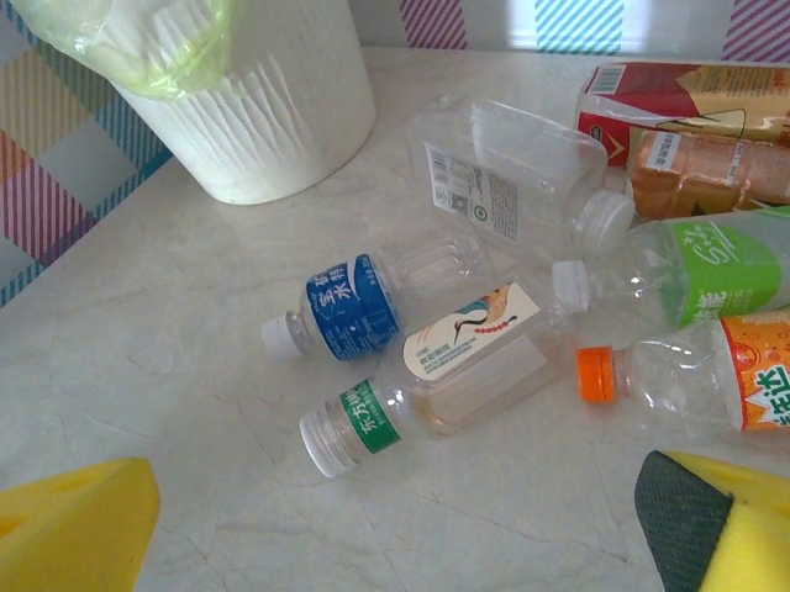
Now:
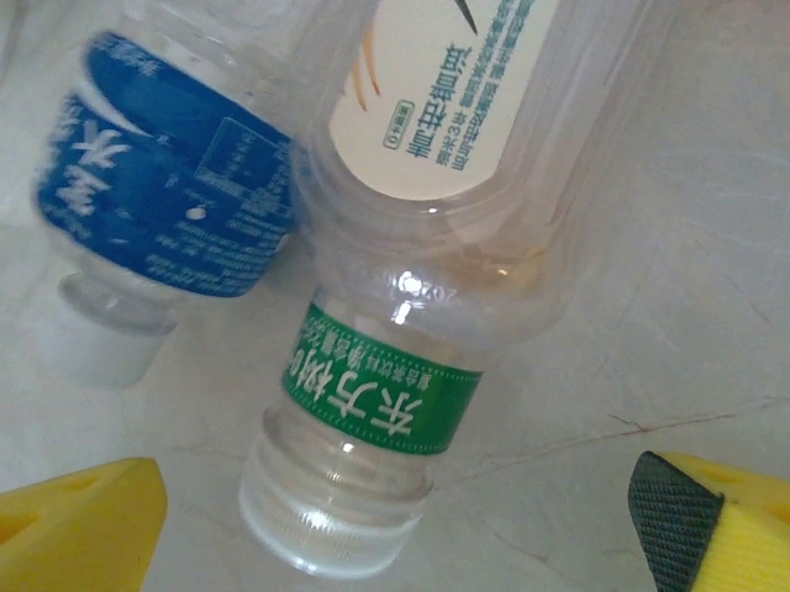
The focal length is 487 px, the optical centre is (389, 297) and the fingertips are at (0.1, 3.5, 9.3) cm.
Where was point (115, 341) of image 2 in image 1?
[288, 343]
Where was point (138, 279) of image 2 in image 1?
[317, 332]
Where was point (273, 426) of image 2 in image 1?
[328, 406]
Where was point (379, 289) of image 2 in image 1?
[389, 390]
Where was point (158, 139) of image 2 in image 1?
[359, 301]
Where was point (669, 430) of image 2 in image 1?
[444, 507]
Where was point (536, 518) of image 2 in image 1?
[382, 511]
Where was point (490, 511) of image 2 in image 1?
[369, 499]
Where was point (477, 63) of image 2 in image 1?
[449, 352]
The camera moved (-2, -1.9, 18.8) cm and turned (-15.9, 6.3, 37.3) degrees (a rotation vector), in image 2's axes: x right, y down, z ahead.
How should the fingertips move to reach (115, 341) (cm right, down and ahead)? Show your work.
Same point in image 1: (288, 343)
Lens distortion: small
Without the rotation = (288, 343) rotated by (15.9, -6.3, -37.3) degrees = (242, 286)
Disparity in x = 242 - 115 = 127 px
Pixels from centre = 242 - 389 = -147 px
Depth = (focal length · move right - pixels from centre · move ahead) / disparity = (487 · (-2) - (-147) · 18.8) / 127 = (-974 - (-2763.6)) / 127 = 1789.6 / 127 = 14.1 cm
Right of the camera = (x - centre x) · depth / focal length = (115 - 389) · 14.1 / 487 = -7.9 cm
Down from the camera = (y - centre y) · depth / focal length = (341 - 297) · 14.1 / 487 = 1.3 cm
Offset = (right, down, depth) - fingertips = (-7.9, 1.3, 14.1) - (0.1, 3.5, 9.3) = (-8.0, -2.2, 4.8) cm
Is that point where the fingertips would close? no
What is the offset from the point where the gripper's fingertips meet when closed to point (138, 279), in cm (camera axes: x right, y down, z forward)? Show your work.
Same point in image 1: (317, 332)
Lens distortion: small
Without the rotation = (317, 332) rotated by (15.9, -6.3, -37.3) degrees = (258, 260)
Disparity in x = 258 - 138 = 120 px
Pixels from centre = 258 - 389 = -131 px
Depth = (focal length · move right - pixels from centre · move ahead) / disparity = (487 · (-2) - (-131) · 18.8) / 120 = (-974 - (-2462.8)) / 120 = 1488.8 / 120 = 12.4 cm
Right of the camera = (x - centre x) · depth / focal length = (138 - 389) · 12.4 / 487 = -6.4 cm
Down from the camera = (y - centre y) · depth / focal length = (279 - 297) · 12.4 / 487 = -0.5 cm
Offset = (right, down, depth) - fingertips = (-6.4, -0.5, 12.4) - (0.1, 3.5, 9.3) = (-6.5, -4.0, 3.1) cm
Is that point where the fingertips would close? no
